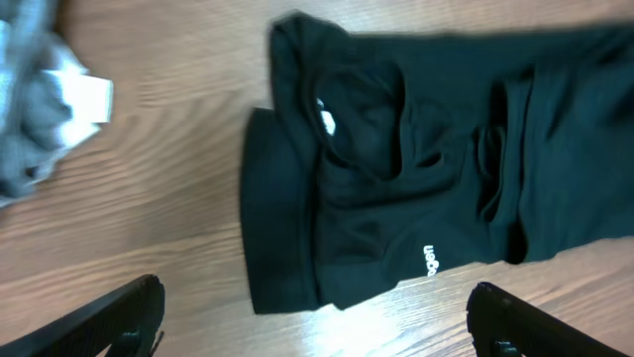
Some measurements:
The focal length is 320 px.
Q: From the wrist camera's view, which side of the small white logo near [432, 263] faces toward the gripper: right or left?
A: left
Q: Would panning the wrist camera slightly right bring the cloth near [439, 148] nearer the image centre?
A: yes
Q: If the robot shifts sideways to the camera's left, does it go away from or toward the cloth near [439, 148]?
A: away from
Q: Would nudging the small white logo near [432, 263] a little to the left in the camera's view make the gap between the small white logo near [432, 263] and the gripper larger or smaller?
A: smaller
